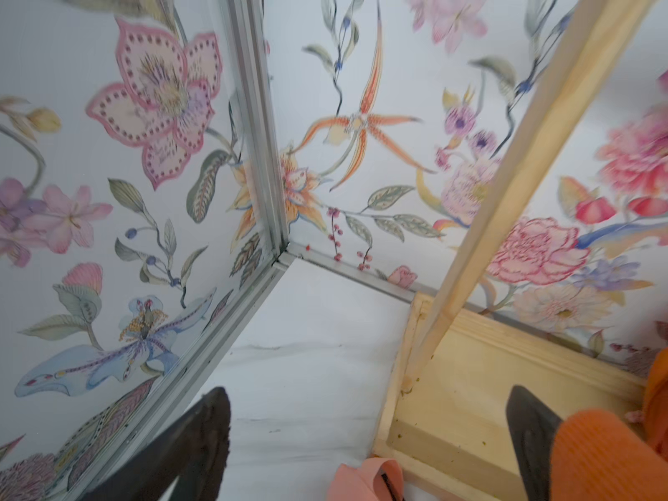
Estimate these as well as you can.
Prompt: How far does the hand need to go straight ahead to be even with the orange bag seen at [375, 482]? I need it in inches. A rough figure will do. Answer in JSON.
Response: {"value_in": 3}

